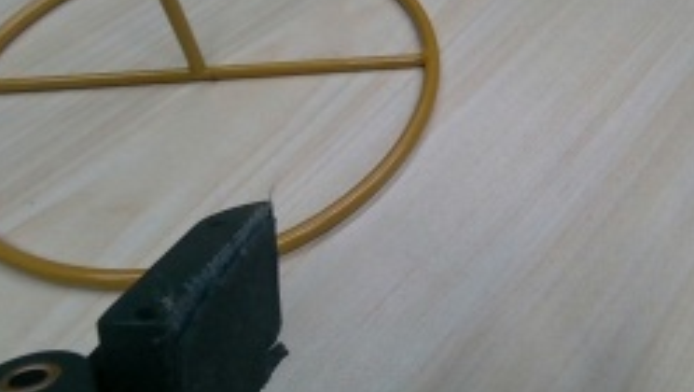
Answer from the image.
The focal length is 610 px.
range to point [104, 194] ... 19.5 cm
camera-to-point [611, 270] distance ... 15.0 cm
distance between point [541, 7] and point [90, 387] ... 19.9 cm
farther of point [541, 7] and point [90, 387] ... Point [541, 7]
